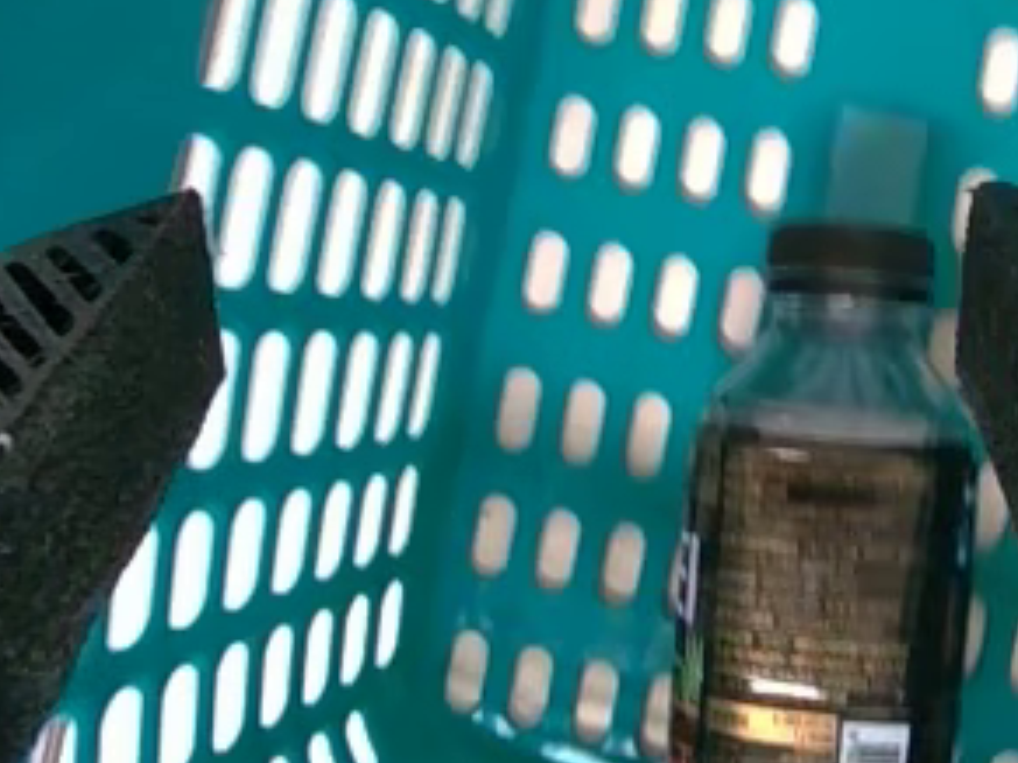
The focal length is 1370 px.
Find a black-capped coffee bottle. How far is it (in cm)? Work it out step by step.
Position in the image: (823, 638)
Edge pixels: (672, 592), (962, 611)
Apparent size = √((962 − 672)² + (611 − 592)²) = 291 px
Actual size ≈ 6.6 cm
Depth = focal length × actual size ÷ apparent size = 1370 × 6.6 ÷ 291 = 31.1 cm
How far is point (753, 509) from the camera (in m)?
0.304
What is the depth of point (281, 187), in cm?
27.2
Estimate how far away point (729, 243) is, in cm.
37.8
